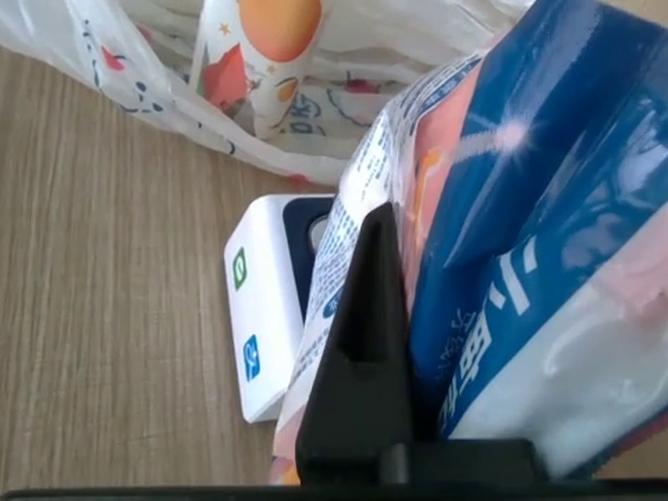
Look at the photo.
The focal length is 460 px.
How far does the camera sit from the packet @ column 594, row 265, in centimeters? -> The packet @ column 594, row 265 sits about 4.9 centimetres away.
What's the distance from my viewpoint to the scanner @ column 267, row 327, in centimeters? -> Around 19.8 centimetres.
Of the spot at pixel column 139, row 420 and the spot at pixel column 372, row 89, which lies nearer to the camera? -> The closer one is the spot at pixel column 139, row 420.
